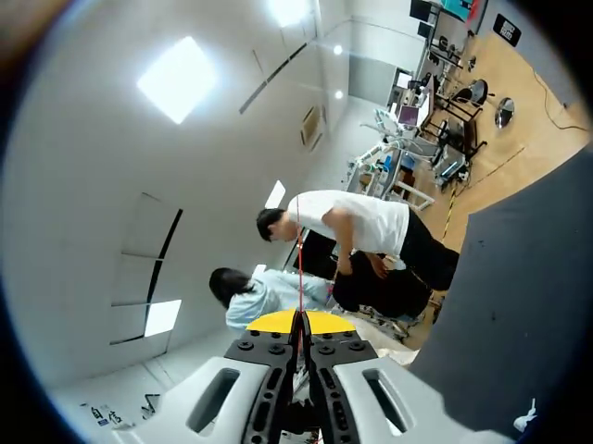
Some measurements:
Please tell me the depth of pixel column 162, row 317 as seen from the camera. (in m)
Estimated at 1.92 metres.

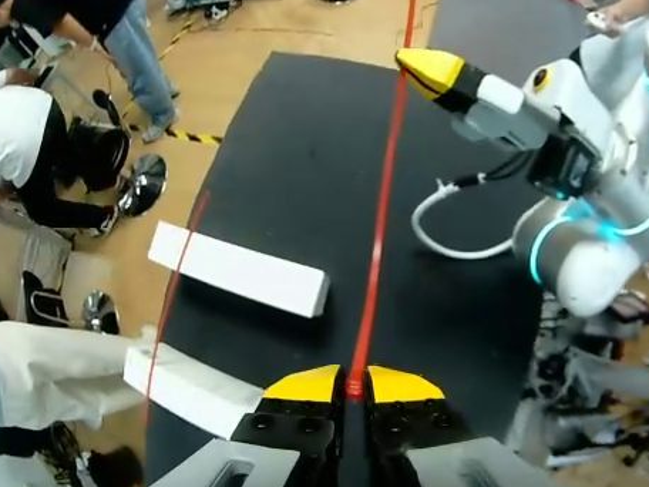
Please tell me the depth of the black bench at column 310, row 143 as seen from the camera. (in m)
Estimated at 0.56 metres.

